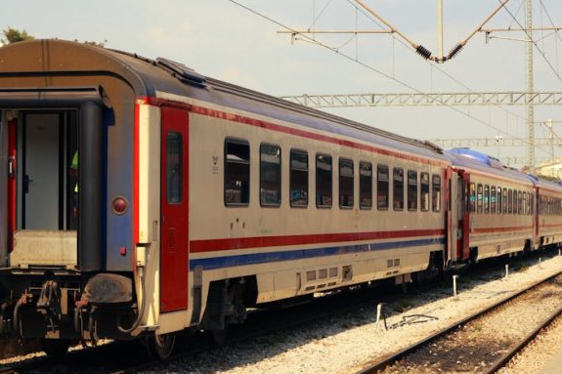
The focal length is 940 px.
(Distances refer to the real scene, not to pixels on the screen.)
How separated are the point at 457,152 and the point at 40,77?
69.1 feet

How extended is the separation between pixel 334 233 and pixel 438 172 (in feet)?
26.0

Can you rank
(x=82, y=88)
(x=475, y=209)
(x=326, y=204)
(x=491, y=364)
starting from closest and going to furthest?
(x=82, y=88) → (x=491, y=364) → (x=326, y=204) → (x=475, y=209)

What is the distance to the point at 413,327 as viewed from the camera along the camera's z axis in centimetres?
1718

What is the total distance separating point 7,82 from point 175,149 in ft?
6.82

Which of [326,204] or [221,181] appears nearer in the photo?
[221,181]

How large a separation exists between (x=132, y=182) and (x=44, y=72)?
1662mm

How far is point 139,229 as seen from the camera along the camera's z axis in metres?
10.4

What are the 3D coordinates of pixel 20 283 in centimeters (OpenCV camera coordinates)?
(-303, 112, 1092)

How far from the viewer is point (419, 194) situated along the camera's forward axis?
71.6ft

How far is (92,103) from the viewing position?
1042 cm

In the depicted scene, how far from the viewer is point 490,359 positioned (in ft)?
44.3

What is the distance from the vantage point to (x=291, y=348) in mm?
14271

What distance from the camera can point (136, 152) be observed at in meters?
10.4

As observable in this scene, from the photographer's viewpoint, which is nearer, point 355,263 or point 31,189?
point 31,189

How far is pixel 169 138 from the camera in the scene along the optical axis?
10.9 metres

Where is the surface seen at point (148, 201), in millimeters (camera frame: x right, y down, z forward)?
(-1469, 162, 10423)

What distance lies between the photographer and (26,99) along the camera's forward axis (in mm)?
10634

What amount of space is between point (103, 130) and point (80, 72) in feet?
2.39

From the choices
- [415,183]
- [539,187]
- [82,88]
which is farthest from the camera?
[539,187]

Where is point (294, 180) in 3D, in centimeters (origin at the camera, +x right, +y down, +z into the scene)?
(21, -11, 1454)

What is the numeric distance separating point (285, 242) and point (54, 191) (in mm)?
4189

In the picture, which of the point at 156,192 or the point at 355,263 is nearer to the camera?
the point at 156,192
